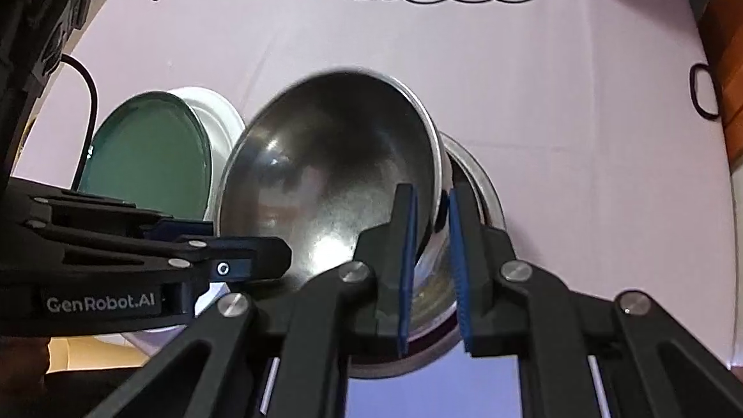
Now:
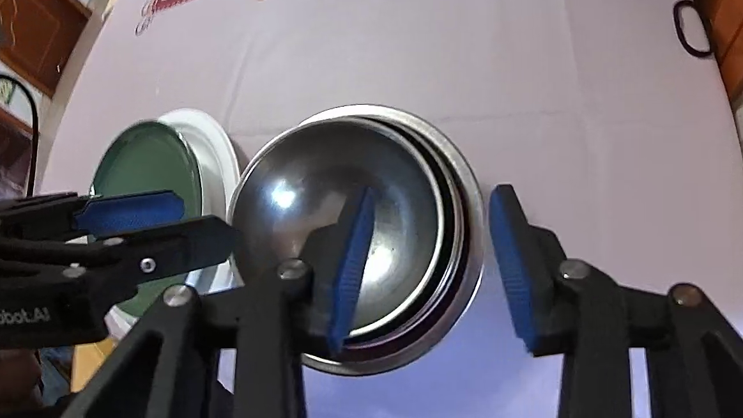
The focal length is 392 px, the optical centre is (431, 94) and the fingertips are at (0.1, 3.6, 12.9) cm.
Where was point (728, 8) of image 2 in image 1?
[741, 79]
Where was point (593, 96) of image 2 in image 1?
[607, 141]
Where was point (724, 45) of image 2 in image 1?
[732, 112]
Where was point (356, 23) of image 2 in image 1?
[387, 33]
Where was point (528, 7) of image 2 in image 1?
[557, 47]
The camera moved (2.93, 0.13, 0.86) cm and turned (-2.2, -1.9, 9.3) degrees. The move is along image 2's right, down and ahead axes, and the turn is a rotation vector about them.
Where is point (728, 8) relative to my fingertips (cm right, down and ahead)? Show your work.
Same point in image 1: (741, 79)
Lens distortion: too large to triangulate
Depth ≈ 21.3 cm
Right of the camera ≈ 20.9 cm
Down from the camera ≈ -6.0 cm
From the fingertips = (right, down, depth) - fingertips = (20.9, -6.0, 21.3) - (0.1, 3.6, 12.9) = (20.8, -9.6, 8.4) cm
Between the fingers? no
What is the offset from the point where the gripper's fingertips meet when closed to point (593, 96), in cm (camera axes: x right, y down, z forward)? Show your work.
Same point in image 1: (607, 141)
Lens distortion: too large to triangulate
Depth ≈ 24.5 cm
Right of the camera ≈ 10.7 cm
Down from the camera ≈ 0.2 cm
From the fingertips = (right, down, depth) - fingertips = (10.7, 0.2, 24.5) - (0.1, 3.6, 12.9) = (10.6, -3.4, 11.6) cm
Between the fingers? no
